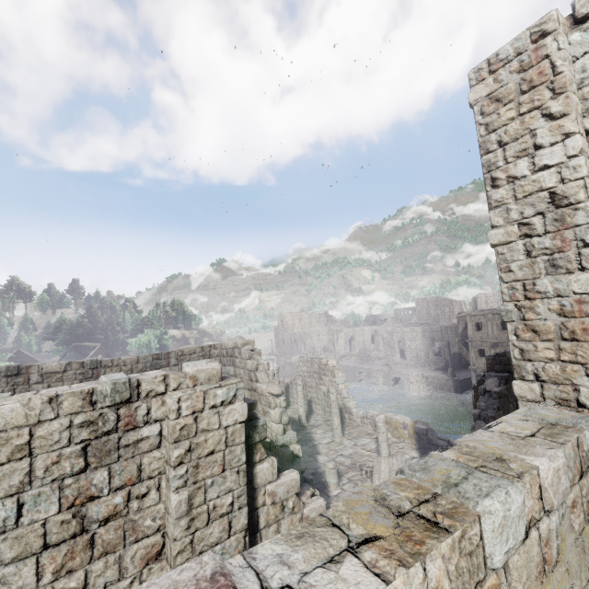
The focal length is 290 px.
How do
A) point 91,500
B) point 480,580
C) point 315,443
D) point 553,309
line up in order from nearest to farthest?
1. point 480,580
2. point 91,500
3. point 553,309
4. point 315,443

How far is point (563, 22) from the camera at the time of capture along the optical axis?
4547 millimetres

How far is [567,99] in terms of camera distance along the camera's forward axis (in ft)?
14.3

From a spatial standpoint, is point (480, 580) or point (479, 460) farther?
point (479, 460)

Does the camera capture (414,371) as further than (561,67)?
Yes

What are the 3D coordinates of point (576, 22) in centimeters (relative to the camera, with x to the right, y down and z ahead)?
(427, -412, 446)

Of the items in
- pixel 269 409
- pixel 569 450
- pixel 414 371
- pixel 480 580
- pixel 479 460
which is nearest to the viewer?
pixel 480 580

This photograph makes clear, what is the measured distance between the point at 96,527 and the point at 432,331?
49.9 metres

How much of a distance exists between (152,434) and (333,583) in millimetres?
3976

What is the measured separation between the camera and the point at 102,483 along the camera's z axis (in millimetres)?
4309

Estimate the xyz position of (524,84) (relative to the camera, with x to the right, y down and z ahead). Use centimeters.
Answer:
(372, -341, 478)

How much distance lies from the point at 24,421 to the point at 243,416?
306 centimetres

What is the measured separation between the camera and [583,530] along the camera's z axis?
127 inches

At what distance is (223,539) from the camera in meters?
4.91

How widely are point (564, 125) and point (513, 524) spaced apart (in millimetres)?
5305

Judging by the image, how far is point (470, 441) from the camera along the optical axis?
129 inches

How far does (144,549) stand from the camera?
4508mm

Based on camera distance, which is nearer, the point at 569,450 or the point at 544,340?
the point at 569,450

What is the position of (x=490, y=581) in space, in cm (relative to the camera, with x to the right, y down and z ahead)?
(147, 214, 220)

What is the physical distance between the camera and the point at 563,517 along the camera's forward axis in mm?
2998

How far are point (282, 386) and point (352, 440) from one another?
10931mm

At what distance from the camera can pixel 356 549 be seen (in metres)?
1.96

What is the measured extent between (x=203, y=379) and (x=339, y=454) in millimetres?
14601
